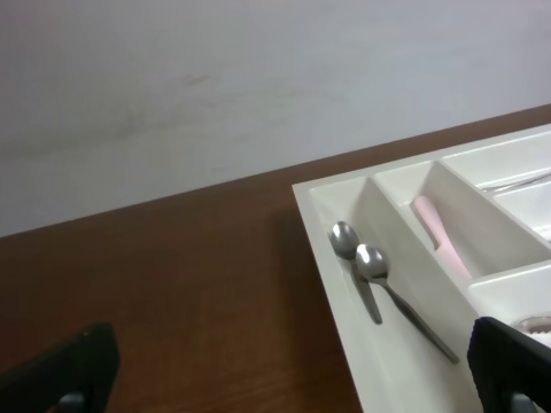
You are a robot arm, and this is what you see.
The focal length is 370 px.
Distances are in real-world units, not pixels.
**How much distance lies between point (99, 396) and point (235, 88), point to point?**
The distance of point (99, 396) from point (235, 88) is about 52.6 cm.

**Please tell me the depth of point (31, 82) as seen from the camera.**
The estimated depth of point (31, 82) from the camera is 53.4 cm.

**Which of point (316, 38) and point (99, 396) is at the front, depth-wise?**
Point (316, 38) and point (99, 396) differ in depth, and the closer of them is point (99, 396).

